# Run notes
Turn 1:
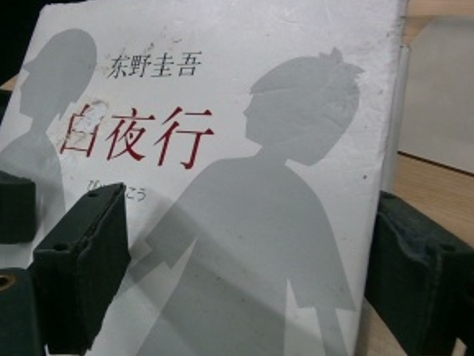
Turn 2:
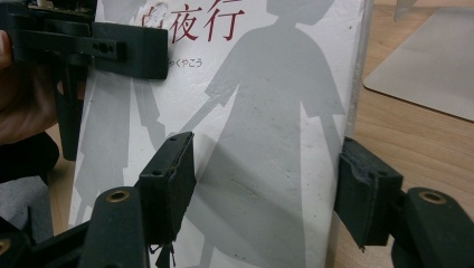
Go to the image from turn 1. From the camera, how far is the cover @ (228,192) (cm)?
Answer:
9 cm
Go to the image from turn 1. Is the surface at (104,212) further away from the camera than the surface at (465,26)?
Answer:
no
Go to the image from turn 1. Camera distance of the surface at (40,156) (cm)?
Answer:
14 cm
